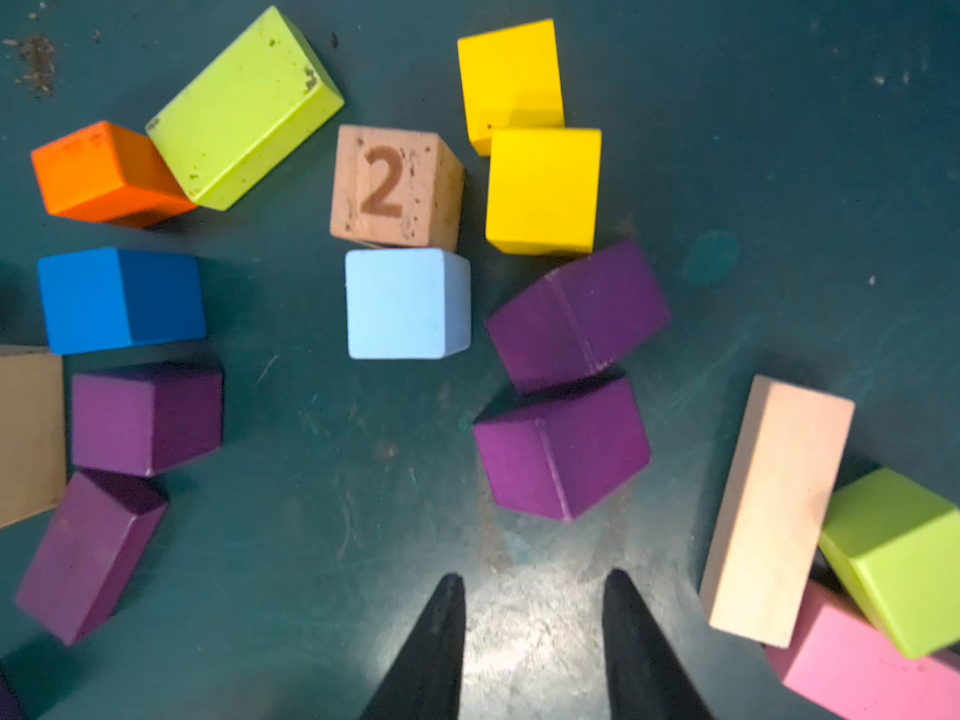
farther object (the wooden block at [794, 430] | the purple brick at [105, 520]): the purple brick
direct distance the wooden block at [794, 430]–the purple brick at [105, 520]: 238 millimetres
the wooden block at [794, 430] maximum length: 73 millimetres
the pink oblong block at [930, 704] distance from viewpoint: 132 millimetres
